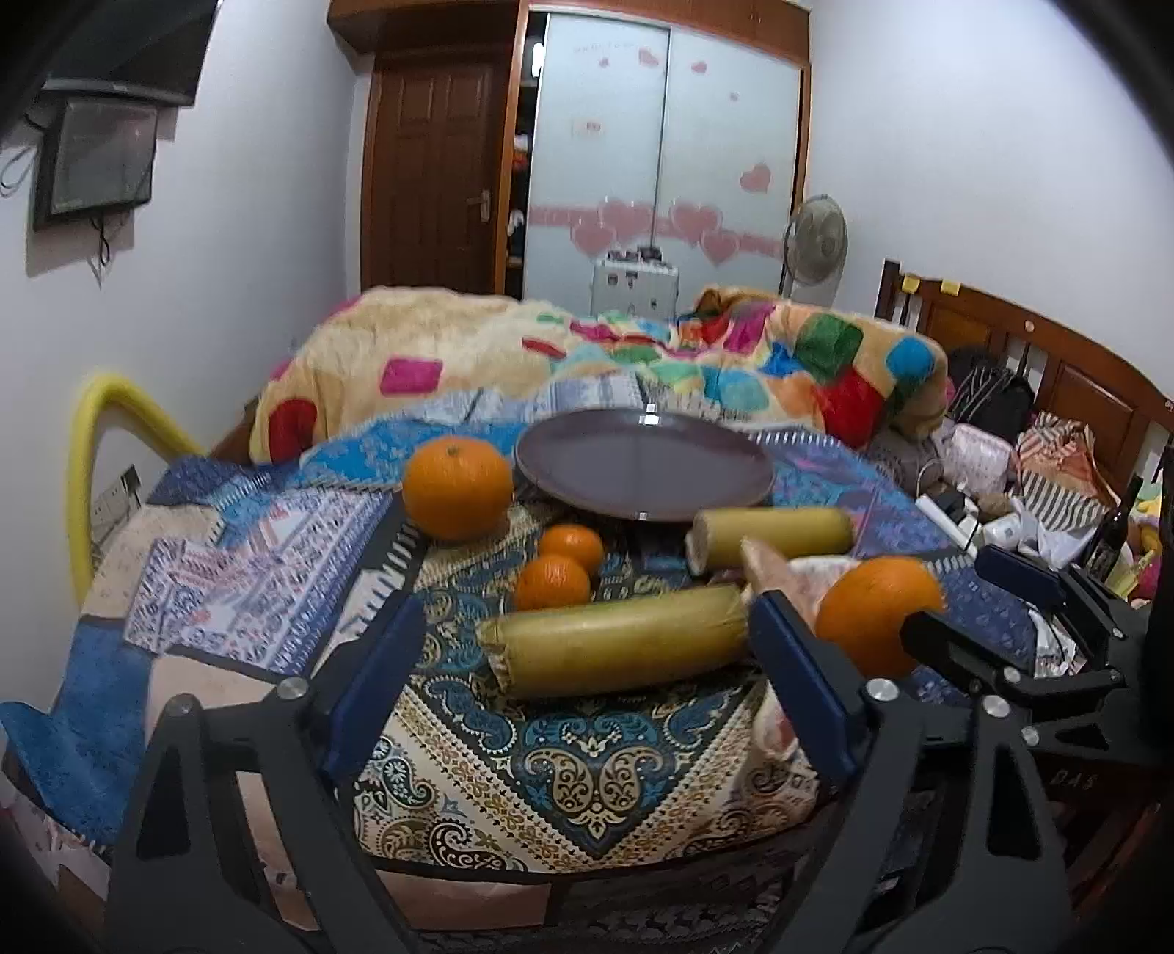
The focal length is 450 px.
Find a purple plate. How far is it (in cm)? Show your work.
Location: (613, 461)
Endpoints: (516, 452), (772, 476)
Apparent size = √((772 - 516)² + (476 - 452)²) = 257 px
Actual size ≈ 19.0 cm
Distance from the camera = focal length · actual size / apparent size = 450 · 19.0 / 257 = 33.3 cm
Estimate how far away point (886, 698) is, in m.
0.061
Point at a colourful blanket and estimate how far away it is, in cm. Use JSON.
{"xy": [772, 343], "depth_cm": 90.1}
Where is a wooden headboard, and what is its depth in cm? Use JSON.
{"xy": [943, 312], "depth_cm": 115.4}
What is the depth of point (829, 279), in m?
1.769
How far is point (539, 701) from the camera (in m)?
0.166
